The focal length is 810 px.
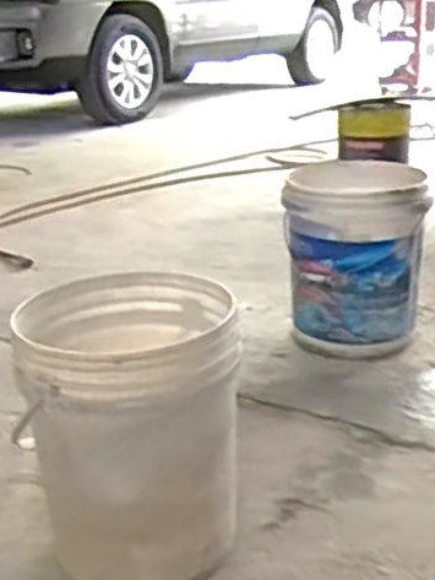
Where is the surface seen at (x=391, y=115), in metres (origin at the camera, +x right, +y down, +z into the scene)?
(0.606, -0.603, 2.799)

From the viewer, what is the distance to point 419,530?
117.1 cm

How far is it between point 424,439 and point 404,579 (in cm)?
35.9

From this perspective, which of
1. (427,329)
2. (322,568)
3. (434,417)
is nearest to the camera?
(322,568)

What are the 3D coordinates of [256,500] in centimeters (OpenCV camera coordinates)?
(6.1, 32.7, 125.5)

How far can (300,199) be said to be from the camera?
64.32 inches

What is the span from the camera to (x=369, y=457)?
4.460ft

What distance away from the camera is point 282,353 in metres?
1.751

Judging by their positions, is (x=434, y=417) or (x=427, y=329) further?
(x=427, y=329)

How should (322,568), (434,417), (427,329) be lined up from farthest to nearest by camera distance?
(427,329) → (434,417) → (322,568)

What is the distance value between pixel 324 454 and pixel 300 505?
0.504 ft

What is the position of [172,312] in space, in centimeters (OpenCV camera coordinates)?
(-6.6, 3.3, 118.5)

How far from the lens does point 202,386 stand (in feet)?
3.251

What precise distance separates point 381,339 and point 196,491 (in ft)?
2.494

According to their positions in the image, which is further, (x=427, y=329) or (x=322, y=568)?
(x=427, y=329)

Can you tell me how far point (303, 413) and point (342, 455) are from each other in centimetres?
16.2

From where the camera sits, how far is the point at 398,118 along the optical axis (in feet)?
9.017

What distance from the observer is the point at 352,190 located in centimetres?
161.2

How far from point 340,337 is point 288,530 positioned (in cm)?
57.8

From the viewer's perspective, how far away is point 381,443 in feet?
4.588

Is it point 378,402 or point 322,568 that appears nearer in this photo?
point 322,568

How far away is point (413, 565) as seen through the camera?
1113 millimetres

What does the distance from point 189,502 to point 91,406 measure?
19.3 centimetres
